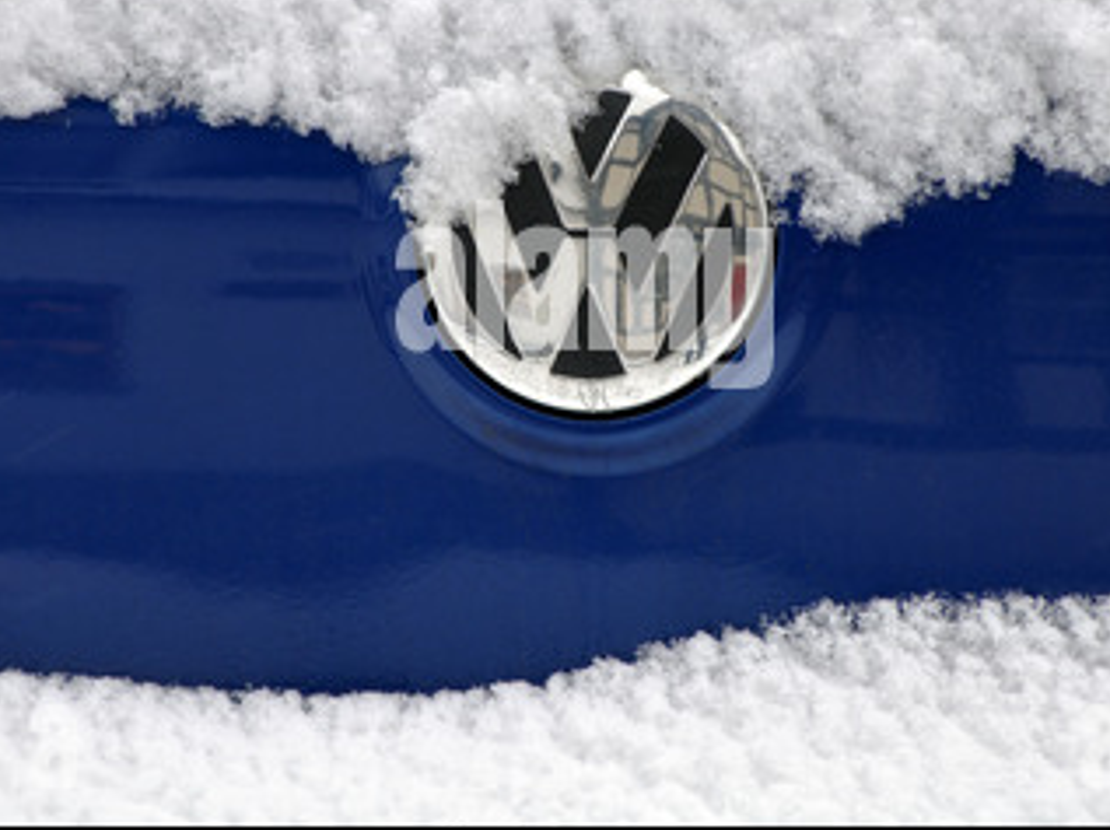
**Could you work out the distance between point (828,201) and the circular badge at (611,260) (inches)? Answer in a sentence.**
Going straight from point (828,201) to the circular badge at (611,260) covers 2.8 inches.

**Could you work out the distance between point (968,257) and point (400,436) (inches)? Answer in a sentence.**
Going straight from point (968,257) to point (400,436) covers 7.4 inches.

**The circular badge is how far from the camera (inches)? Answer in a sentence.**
The circular badge appears at a camera distance of 22.8 inches.

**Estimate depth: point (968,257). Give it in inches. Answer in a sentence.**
Measured from the camera, point (968,257) is 23.3 inches away.

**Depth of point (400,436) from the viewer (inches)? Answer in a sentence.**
From the viewpoint of this photo, point (400,436) is 23.4 inches away.

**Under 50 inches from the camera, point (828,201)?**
yes

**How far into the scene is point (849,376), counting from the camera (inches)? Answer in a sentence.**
The range from the camera to point (849,376) is 23.4 inches.

